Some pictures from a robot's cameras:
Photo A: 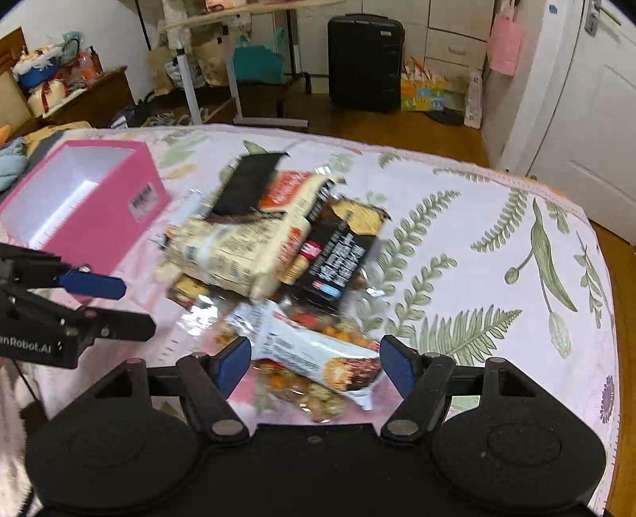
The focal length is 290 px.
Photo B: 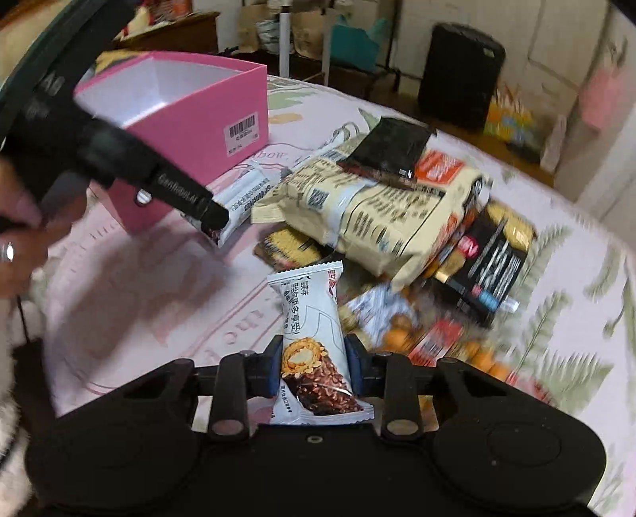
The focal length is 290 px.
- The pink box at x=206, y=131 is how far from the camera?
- The camera is separated from the pink box at x=206, y=131 by 255 mm.
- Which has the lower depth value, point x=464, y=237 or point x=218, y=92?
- Comparing point x=464, y=237 and point x=218, y=92, the smaller distance from the camera belongs to point x=464, y=237.
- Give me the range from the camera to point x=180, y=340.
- Seen from the camera, point x=180, y=340 lies at a depth of 205 mm.
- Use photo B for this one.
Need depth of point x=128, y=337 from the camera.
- The estimated depth of point x=128, y=337 from the camera is 203 mm.
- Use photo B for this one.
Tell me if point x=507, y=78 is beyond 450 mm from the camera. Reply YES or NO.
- YES
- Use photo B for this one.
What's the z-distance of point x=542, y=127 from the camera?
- The depth of point x=542, y=127 is 1116 mm.
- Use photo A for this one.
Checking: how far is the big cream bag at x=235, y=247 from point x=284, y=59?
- The actual distance between the big cream bag at x=235, y=247 and point x=284, y=59 is close to 1581 mm.
